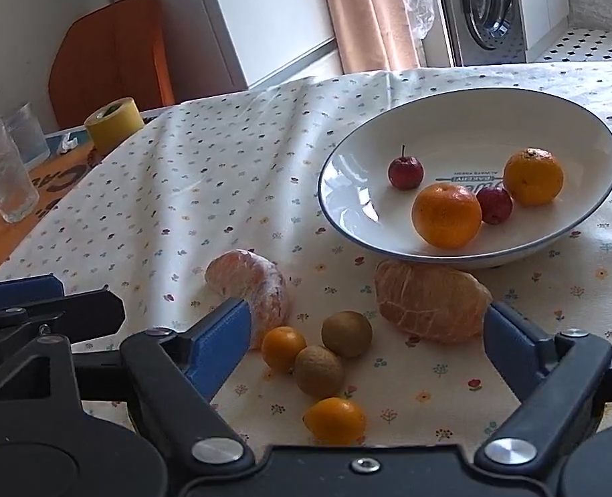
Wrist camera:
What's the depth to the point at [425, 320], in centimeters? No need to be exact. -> It's 26 cm away.
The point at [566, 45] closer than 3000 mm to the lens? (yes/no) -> Yes
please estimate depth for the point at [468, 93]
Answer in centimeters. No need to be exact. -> 39 cm, roughly.
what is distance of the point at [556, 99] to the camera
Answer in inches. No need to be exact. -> I'd estimate 13 in.
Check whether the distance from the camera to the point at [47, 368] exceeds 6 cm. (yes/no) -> Yes
